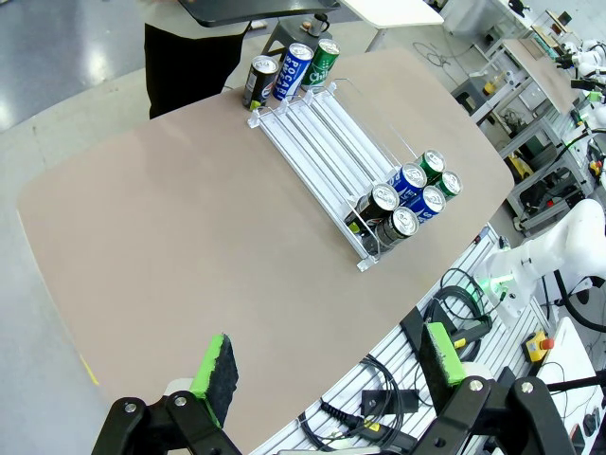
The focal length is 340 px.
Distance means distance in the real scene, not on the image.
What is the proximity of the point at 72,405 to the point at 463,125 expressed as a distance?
1720 mm

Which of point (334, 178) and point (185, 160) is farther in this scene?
point (334, 178)

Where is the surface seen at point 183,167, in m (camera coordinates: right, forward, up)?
(-0.219, 0.595, 0.118)

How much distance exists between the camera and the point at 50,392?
0.971 m

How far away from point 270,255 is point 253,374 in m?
0.205

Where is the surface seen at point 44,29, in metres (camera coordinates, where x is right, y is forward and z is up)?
(-1.778, 1.566, 1.391)

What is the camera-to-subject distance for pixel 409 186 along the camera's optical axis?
57.7 cm

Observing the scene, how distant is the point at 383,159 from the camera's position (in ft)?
2.501

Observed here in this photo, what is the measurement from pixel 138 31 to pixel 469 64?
3.183 metres

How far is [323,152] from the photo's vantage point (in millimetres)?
708

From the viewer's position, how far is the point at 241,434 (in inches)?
18.32

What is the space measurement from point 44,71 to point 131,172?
5.784 feet

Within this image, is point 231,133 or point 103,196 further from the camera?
point 231,133

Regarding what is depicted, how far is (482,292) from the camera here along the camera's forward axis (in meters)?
0.917

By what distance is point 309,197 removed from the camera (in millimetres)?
662

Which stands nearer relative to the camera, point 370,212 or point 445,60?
point 370,212

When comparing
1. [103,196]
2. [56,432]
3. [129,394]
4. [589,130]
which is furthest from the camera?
[589,130]

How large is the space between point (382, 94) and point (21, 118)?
1.816 metres

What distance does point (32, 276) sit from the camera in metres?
1.110

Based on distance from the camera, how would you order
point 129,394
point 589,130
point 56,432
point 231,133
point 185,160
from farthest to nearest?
1. point 589,130
2. point 56,432
3. point 231,133
4. point 185,160
5. point 129,394

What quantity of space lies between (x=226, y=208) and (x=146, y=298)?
8.28 inches

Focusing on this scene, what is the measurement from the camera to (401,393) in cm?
72.0

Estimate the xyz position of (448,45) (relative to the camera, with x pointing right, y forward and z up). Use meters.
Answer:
(1.572, 3.092, 2.013)
